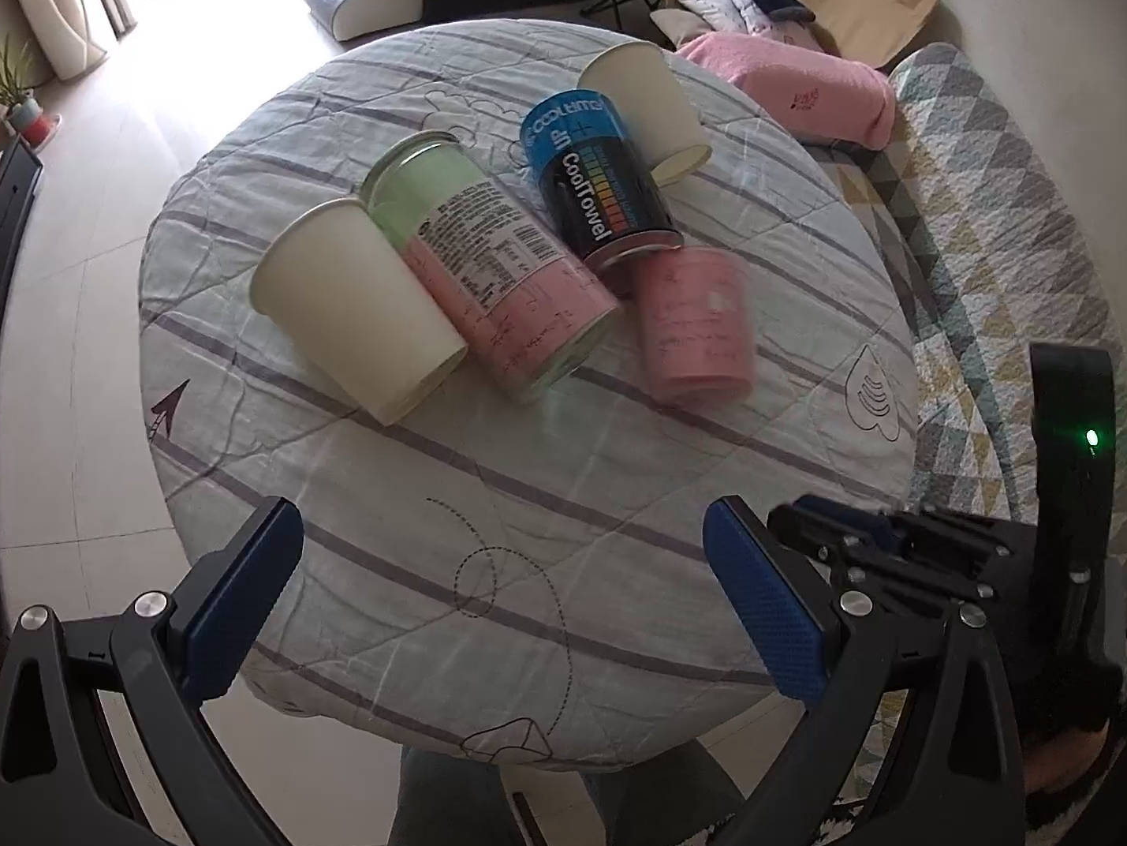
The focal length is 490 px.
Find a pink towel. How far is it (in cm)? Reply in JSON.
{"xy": [815, 95], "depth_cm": 74.5}
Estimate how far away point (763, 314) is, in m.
0.284
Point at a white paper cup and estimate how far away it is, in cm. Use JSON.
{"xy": [333, 283], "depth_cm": 19.4}
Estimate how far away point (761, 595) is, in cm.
7.8
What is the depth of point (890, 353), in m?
0.287
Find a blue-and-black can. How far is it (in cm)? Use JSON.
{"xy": [604, 202], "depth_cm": 23.4}
